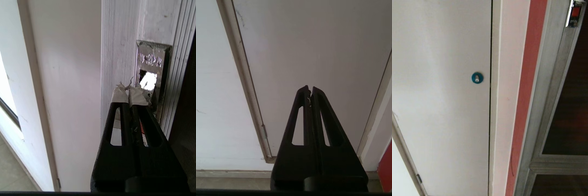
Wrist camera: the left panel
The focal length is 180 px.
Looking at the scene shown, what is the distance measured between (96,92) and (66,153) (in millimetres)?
482

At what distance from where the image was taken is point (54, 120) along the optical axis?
817 mm

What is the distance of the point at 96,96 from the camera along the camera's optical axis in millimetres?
518

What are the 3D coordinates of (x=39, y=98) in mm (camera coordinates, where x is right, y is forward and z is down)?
(-265, 828, 4)

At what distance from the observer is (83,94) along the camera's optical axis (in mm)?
563

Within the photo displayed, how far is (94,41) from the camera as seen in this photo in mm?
437

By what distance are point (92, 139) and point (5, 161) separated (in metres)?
1.631

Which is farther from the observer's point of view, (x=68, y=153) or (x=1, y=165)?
(x=1, y=165)

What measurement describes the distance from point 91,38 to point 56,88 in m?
0.302

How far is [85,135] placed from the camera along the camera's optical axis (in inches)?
25.85

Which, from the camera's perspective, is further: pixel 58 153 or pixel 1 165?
pixel 1 165

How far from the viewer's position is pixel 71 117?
0.680 m

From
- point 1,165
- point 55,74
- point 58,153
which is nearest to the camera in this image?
point 55,74

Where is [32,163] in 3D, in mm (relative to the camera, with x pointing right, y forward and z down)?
(-514, 1421, 514)

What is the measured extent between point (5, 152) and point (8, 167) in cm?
22.8

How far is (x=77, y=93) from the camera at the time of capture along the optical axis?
586mm

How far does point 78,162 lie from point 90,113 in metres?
0.326

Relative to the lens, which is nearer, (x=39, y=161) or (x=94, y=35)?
(x=94, y=35)

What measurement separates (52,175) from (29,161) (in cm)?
44.7

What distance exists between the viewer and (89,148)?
67.2 centimetres

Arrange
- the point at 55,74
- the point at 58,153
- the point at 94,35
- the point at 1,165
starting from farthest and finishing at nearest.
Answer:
the point at 1,165
the point at 58,153
the point at 55,74
the point at 94,35

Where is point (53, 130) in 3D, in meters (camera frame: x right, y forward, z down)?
(-0.220, 0.889, 0.160)

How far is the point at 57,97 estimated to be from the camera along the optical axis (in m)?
0.702
